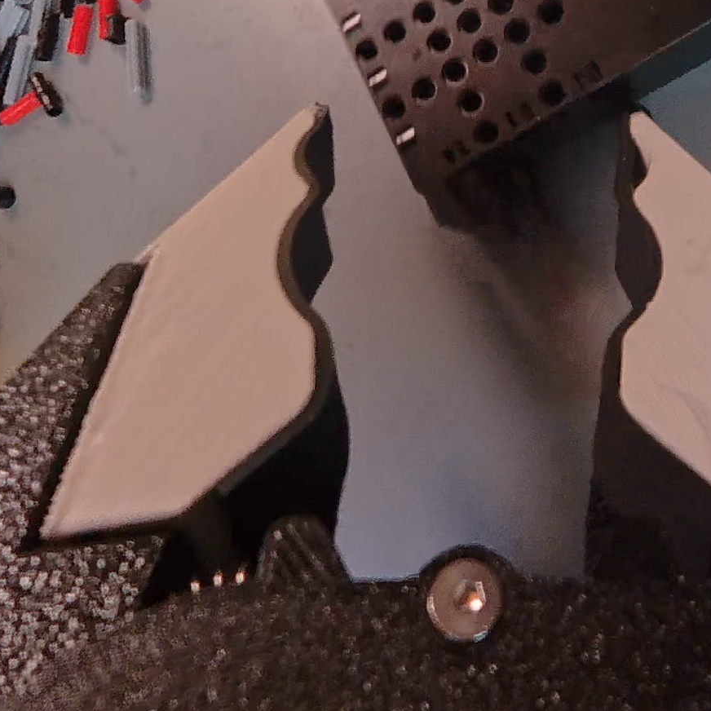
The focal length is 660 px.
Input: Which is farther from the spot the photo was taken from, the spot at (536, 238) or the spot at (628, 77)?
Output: spot at (536, 238)
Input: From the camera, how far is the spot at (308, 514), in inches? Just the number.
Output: 3.3
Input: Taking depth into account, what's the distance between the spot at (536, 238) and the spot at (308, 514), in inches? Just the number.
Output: 3.7
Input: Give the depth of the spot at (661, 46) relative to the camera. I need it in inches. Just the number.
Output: 4.3
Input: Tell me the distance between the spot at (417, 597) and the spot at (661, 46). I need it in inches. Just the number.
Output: 4.2
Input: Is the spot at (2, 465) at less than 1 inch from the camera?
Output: no
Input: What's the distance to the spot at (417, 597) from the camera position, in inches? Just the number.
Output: 2.3
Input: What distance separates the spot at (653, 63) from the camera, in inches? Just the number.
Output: 4.5
